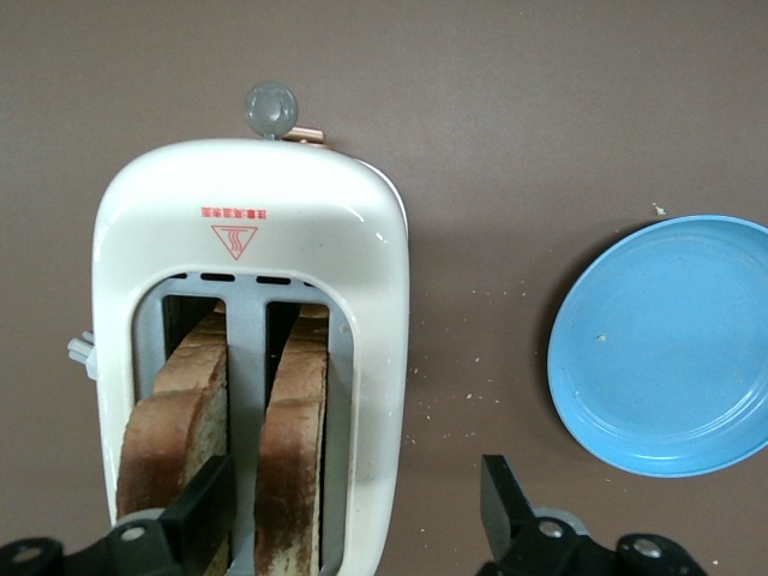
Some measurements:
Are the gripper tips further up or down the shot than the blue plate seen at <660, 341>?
In the shot, the gripper tips appear further down.
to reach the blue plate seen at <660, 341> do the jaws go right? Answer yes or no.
Yes
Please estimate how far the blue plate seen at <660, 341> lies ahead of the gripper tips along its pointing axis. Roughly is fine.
18 cm or so.
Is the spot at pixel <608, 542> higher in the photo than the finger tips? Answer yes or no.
No.
